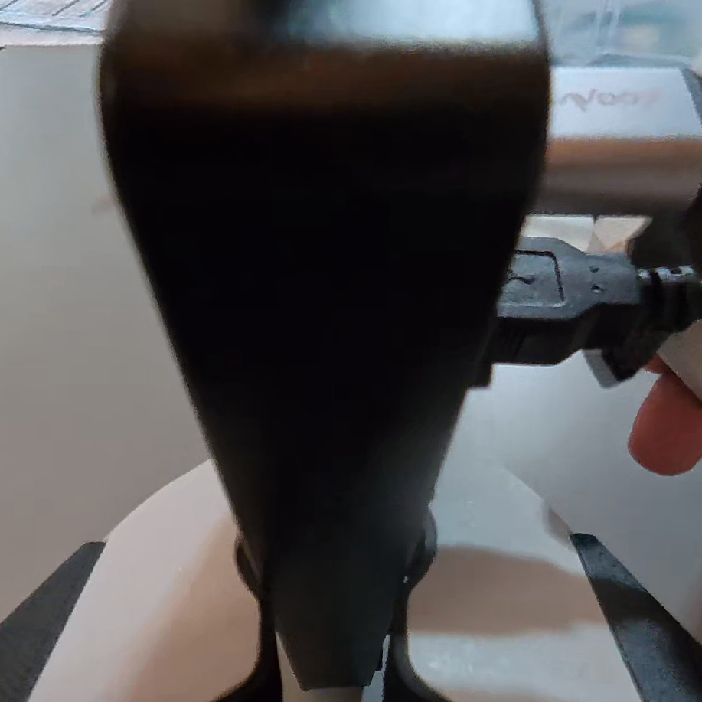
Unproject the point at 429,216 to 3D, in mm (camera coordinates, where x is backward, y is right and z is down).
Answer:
(-42, 5, -8)

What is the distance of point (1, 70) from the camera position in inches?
19.49

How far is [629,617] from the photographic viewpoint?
76mm

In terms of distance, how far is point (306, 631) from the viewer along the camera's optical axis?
0.09 m

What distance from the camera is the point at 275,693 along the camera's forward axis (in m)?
0.07

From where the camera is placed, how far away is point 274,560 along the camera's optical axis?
7.6cm

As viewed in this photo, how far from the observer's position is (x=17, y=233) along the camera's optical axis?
0.34 meters

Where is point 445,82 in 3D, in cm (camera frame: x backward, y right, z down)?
(-3.7, 0.5, -1.4)

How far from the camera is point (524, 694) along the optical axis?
0.210ft

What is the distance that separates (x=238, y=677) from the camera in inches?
2.58

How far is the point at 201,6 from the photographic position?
0.04 m
